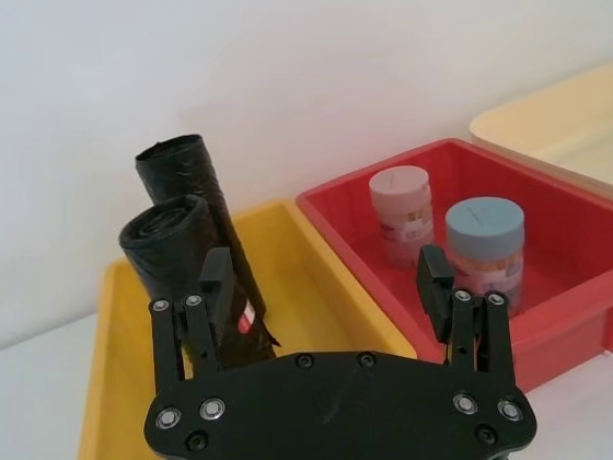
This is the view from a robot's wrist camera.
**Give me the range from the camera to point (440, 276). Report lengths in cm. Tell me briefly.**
15.9 cm from the camera.

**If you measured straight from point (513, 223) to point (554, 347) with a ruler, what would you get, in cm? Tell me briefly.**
Somewhere around 8.1 cm.

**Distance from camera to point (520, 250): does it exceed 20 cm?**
yes

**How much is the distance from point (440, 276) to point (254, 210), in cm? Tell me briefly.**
Straight line: 28.9 cm.

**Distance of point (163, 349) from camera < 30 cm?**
yes

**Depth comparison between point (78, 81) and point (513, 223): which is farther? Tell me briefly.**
Probably point (78, 81).

